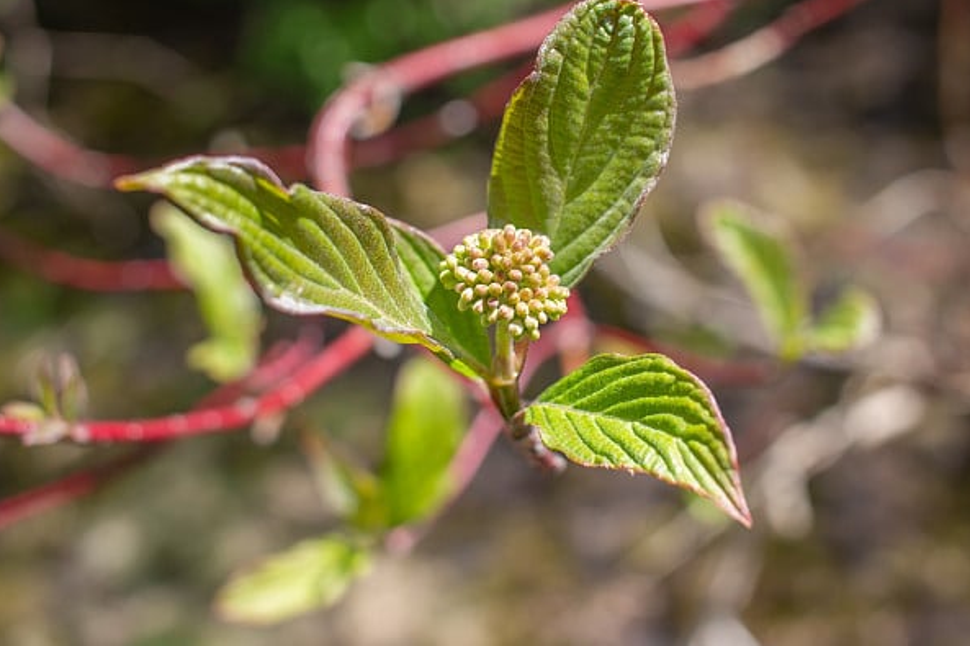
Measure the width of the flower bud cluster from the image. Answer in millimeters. 15 millimetres
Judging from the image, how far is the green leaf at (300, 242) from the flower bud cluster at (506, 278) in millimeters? 25 millimetres
